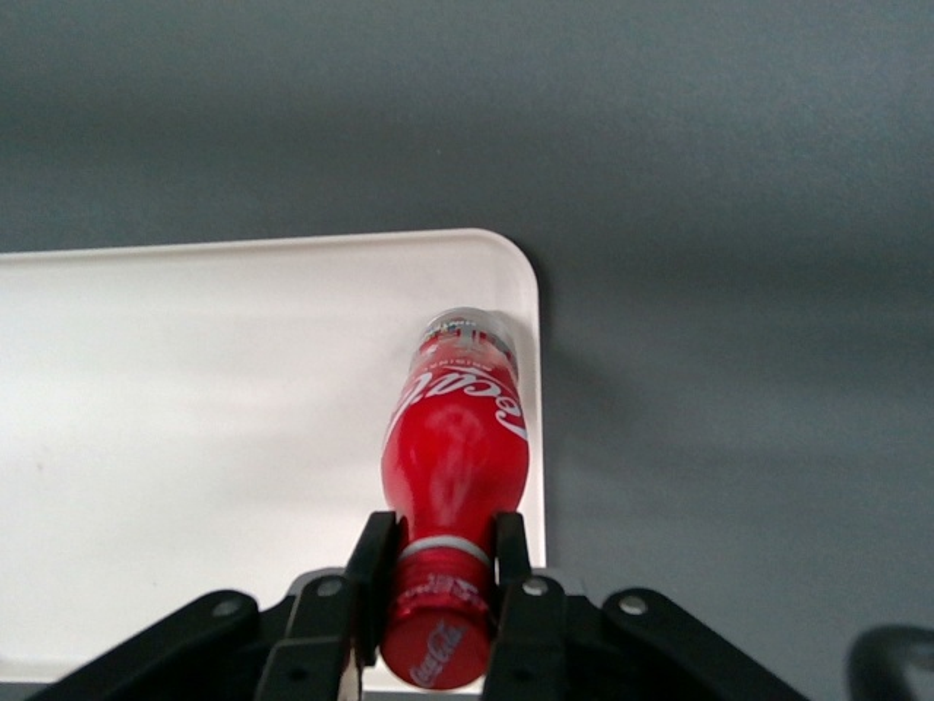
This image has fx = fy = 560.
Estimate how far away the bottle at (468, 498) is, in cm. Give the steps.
Actual size ~ 4.1 cm
Edge pixels: (387, 498), (519, 499)
Apparent size = sqrt((519 - 387)**2 + (499 - 498)**2) = 132 px
Distance = focal length * actual size / apparent size = 560 * 4.1 / 132 = 17.4 cm
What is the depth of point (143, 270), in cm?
32.0
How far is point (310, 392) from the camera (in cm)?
32.1
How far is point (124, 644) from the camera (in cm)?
9.5
